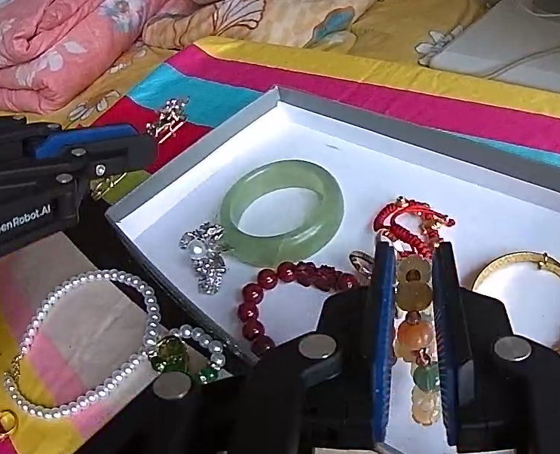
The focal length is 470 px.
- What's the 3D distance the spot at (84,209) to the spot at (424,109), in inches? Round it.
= 12
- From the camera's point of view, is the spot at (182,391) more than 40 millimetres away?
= Yep
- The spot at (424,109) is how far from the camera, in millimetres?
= 339
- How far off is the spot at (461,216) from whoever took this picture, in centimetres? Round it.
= 25
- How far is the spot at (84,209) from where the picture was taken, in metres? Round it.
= 0.37
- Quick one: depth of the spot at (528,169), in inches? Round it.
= 9
